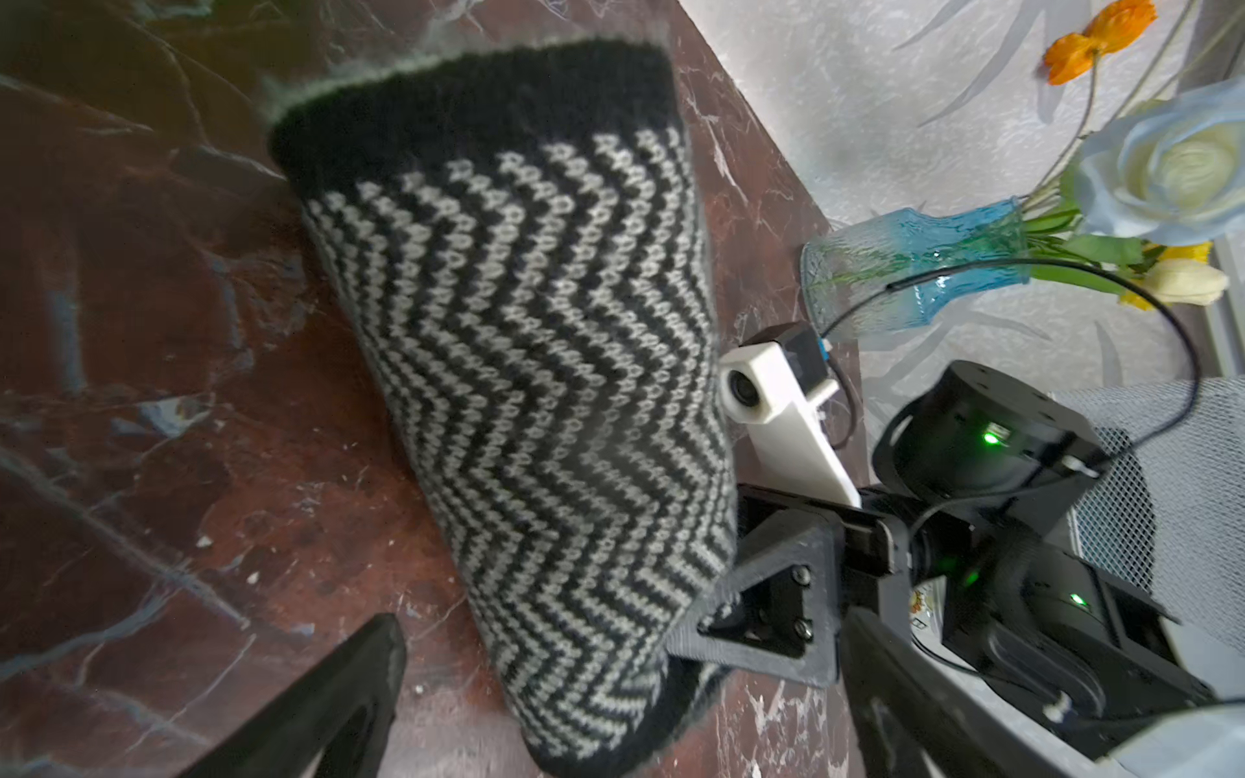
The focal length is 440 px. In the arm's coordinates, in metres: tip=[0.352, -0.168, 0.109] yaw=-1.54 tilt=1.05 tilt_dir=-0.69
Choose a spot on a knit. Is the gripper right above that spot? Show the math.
Knit: at (495, 185)
Spot straight below the gripper: (421, 583)
Error right in the picture: about -0.038 m (measured parallel to the ground, though from here the point appears right of the landing spot)
Error up in the picture: about 0.084 m
Picture right, in the arm's axes = (cos(yaw), sin(yaw)) = (cos(-1.54), sin(-1.54)) = (0.031, -1.000)
Picture up, in the arm's axes = (-sin(yaw), cos(yaw)) = (1.000, 0.031)
Move = error right * picture right + error up * picture up = -0.038 * (0.031, -1.000) + 0.084 * (1.000, 0.031) = (0.083, 0.041) m
Target = tip + move = (0.352, -0.168) + (0.083, 0.041) = (0.435, -0.127) m
Distance to move = sqrt(0.083^2 + 0.041^2) = 0.093 m
Lined up (within 0.02 m)? 0.093 >= 0.02, so no
